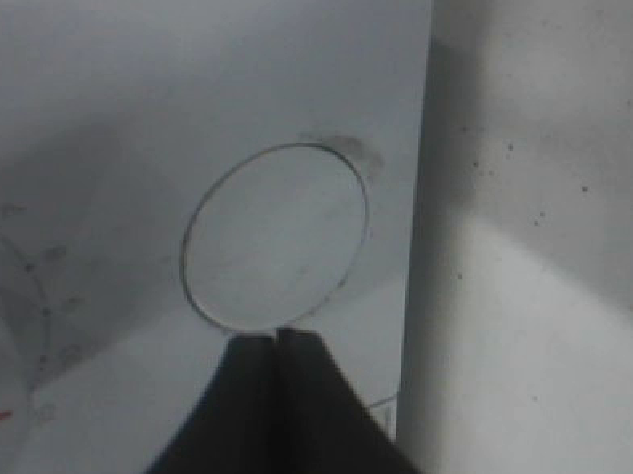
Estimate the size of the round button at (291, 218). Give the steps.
True size ≈ 3.6 cm
Endpoints: (202, 318), (346, 158)
Size in pixels = √((346 - 202)² + (318 - 158)²) = 215 px
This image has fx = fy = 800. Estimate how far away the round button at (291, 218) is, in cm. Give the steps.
Depth = focal length × true size / size in pixels = 800 × 3.6 / 215 = 13.4 cm
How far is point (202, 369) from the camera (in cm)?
13.7
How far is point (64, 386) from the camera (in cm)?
12.5
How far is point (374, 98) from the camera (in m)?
0.132
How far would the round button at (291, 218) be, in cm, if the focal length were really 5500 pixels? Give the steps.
Depth = focal length × true size / size in pixels = 5500 × 3.6 / 215 = 92.1 cm
